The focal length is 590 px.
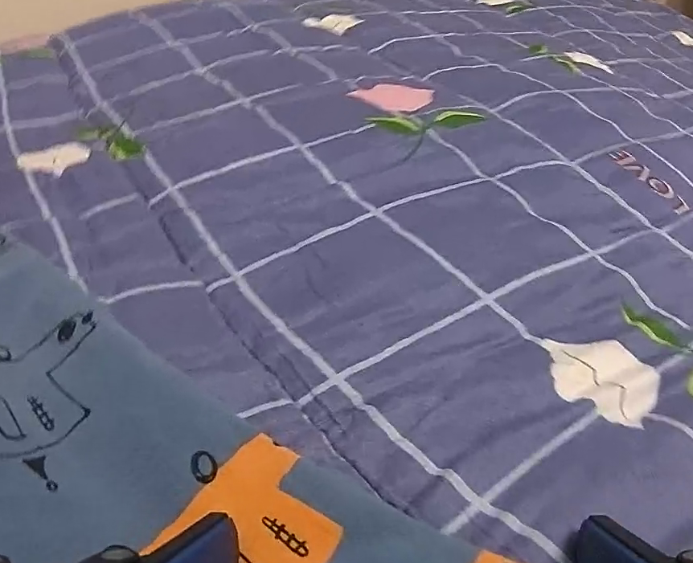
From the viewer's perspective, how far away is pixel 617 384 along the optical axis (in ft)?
0.65

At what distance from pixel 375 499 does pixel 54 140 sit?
0.917 feet

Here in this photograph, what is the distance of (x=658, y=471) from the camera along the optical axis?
6.41 inches

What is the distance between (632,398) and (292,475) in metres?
0.12

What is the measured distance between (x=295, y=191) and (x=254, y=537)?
17.2 cm

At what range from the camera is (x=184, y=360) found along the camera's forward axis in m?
0.20

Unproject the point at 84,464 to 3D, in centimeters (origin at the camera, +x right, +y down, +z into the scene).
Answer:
(-8.2, 5.3, 16.5)

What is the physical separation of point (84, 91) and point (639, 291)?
359 millimetres

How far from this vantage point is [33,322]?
0.20 meters

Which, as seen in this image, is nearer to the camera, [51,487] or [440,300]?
[51,487]

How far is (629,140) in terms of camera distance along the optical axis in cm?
36.3

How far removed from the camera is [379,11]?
0.53 m

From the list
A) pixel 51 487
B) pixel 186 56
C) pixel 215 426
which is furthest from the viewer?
pixel 186 56

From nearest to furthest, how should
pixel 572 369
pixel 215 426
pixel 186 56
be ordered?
pixel 215 426
pixel 572 369
pixel 186 56

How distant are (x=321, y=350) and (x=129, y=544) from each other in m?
0.09

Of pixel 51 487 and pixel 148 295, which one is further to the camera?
pixel 148 295

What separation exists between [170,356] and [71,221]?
0.327ft

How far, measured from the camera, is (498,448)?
0.17 metres

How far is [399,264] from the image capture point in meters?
0.24

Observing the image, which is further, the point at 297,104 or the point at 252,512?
the point at 297,104

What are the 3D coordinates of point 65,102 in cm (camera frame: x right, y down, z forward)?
(-18.7, -12.5, 35.5)

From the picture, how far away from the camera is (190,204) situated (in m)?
0.27

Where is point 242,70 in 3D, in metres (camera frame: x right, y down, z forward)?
(-0.073, -0.147, 0.389)
